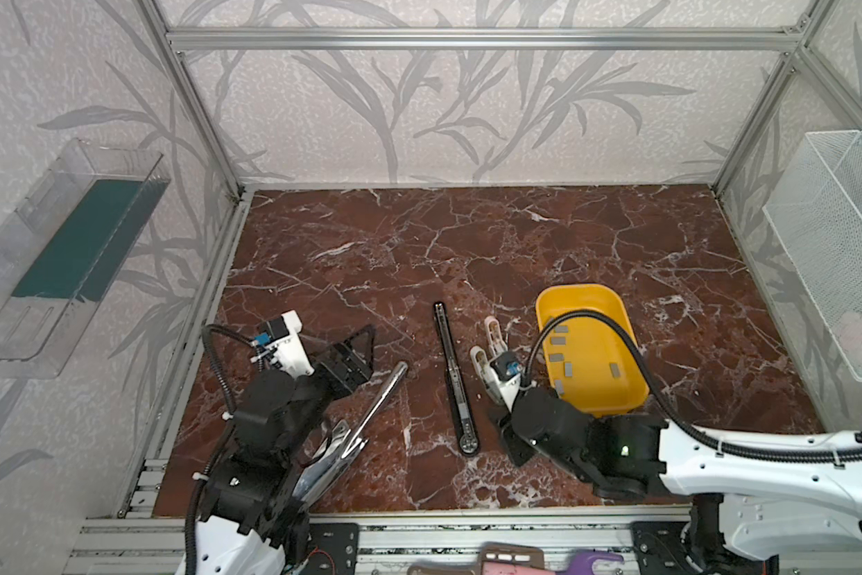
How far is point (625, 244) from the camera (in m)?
1.136
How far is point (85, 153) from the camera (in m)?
0.776
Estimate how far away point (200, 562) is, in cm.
51.3
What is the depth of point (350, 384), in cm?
68.6
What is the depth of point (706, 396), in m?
0.912
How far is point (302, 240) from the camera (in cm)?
114.0
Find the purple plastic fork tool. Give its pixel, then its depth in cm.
(579, 573), 72.2 cm
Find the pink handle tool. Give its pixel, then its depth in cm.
(492, 571), 70.9 cm
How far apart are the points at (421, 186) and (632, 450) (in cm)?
83.8
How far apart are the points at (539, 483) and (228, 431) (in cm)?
49.1
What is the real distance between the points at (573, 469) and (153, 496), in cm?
67.5
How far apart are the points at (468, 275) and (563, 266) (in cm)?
20.5
